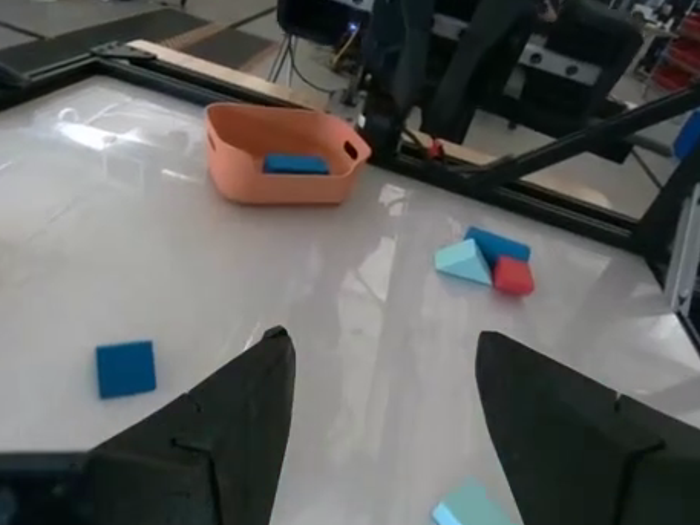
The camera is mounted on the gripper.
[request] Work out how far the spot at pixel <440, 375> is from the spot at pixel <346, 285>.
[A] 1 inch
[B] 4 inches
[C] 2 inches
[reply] [B] 4 inches
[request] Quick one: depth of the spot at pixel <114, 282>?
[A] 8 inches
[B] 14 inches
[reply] [B] 14 inches
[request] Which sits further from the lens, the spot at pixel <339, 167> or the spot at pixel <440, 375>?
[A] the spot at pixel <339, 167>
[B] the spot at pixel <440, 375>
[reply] [A] the spot at pixel <339, 167>
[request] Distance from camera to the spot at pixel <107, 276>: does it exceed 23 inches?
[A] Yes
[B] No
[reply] [B] No
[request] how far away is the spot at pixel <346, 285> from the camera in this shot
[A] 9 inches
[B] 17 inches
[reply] [B] 17 inches
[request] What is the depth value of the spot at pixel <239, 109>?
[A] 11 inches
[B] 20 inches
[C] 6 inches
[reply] [B] 20 inches
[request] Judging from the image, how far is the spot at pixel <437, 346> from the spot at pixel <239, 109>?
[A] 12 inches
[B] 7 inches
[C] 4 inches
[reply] [A] 12 inches
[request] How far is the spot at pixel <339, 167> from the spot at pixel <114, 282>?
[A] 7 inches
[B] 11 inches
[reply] [B] 11 inches
